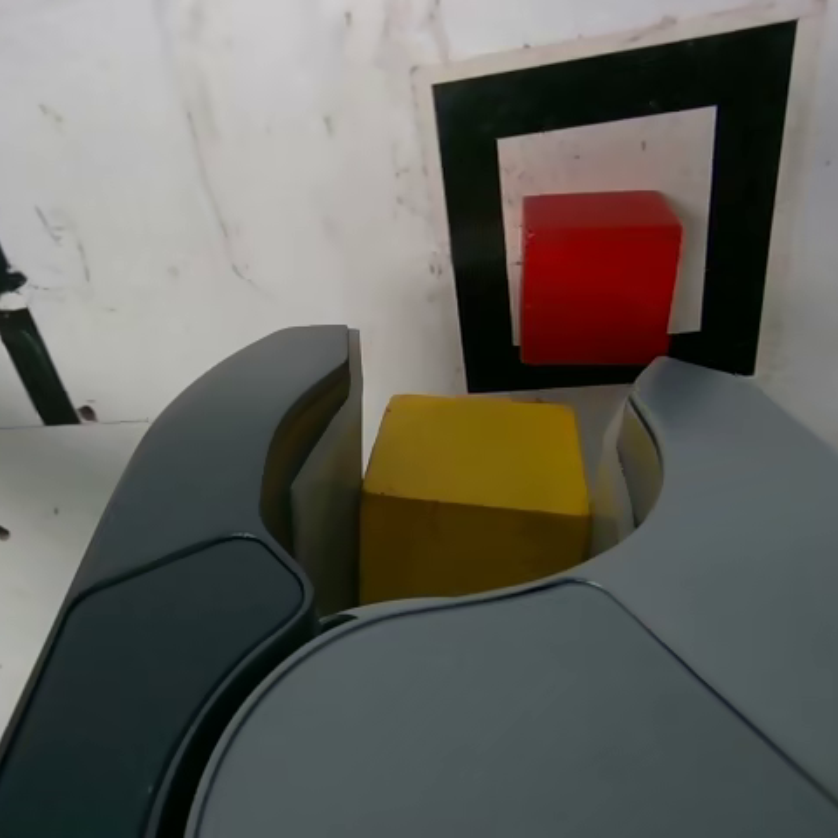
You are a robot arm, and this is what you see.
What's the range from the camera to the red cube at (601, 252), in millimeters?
178 millimeters.
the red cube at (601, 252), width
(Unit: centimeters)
4 centimeters.
